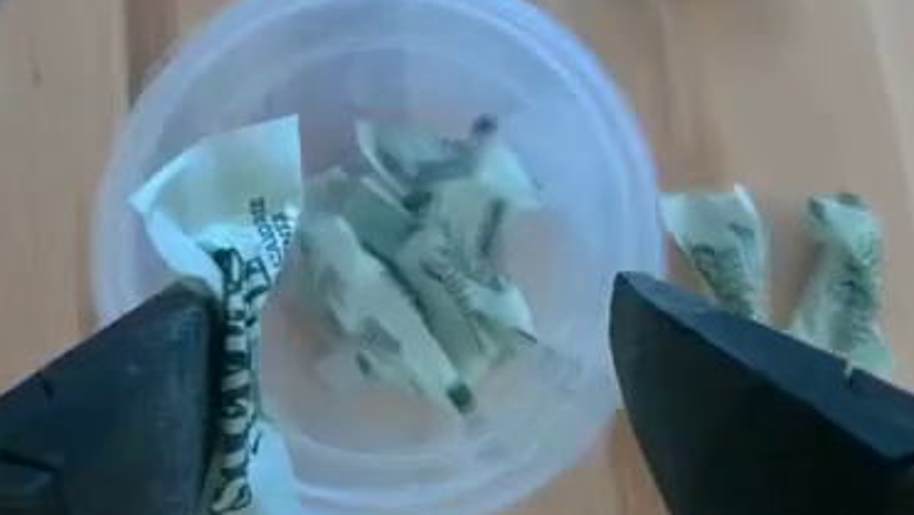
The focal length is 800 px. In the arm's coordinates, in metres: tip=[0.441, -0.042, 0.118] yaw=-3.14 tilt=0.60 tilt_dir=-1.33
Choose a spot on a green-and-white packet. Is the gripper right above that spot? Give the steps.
Green-and-white packet: pixel (841, 296)
Where the gripper would land: (458, 321)
Offset right in the picture ≈ 0.101 m
Offset up in the picture ≈ 0.007 m
Picture right, in the arm's axes = (cos(yaw), sin(yaw)) = (cos(-3.14), sin(-3.14)) = (-1.000, -0.002)
Picture up, in the arm's axes = (-sin(yaw), cos(yaw)) = (0.002, -1.000)
Move = offset right · picture right + offset up · picture up = 0.101 · (-1.000, -0.002) + 0.007 · (0.002, -1.000) = (-0.101, -0.007) m
Goal = tip + move = (0.441, -0.042) + (-0.101, -0.007) = (0.340, -0.049) m
Length of the move = √((-0.101)² + (-0.007)²) = 0.101 m
Lined up (within 0.02 m)? 0.101 ≥ 0.02, so no
